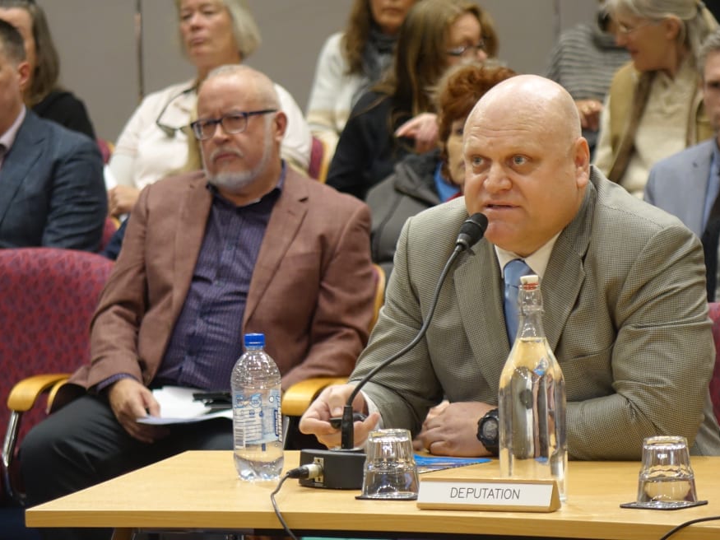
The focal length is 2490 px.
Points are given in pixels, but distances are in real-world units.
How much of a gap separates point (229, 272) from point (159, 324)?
0.26 metres

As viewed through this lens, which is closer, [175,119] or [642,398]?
[642,398]

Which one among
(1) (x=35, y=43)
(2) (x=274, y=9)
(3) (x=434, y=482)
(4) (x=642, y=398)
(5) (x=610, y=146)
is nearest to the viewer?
(3) (x=434, y=482)

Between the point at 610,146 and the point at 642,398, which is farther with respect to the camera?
the point at 610,146

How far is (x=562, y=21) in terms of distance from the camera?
1199 cm

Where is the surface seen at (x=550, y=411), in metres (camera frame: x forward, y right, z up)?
(3.54, 0.27, -0.20)

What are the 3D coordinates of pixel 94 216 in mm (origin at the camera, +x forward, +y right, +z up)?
(8515, -908, 184)

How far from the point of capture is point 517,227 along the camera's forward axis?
4428 millimetres

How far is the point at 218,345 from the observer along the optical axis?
672cm

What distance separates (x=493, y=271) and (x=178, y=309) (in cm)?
228

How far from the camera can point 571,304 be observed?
445 cm

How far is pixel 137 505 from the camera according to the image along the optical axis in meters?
3.50

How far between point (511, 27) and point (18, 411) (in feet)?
20.0

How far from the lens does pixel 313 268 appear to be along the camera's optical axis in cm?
679

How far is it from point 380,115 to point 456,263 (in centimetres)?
444

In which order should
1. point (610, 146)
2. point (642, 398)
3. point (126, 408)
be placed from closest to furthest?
point (642, 398) → point (126, 408) → point (610, 146)

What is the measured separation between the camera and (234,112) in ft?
23.7

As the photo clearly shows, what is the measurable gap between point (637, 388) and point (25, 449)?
258 centimetres

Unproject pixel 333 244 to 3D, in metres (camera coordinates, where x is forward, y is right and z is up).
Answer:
(6.86, -0.07, 0.07)

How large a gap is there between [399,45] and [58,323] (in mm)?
2332

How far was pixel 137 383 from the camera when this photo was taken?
6532mm

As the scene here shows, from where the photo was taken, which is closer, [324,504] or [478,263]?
[324,504]

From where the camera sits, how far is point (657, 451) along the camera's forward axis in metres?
3.33
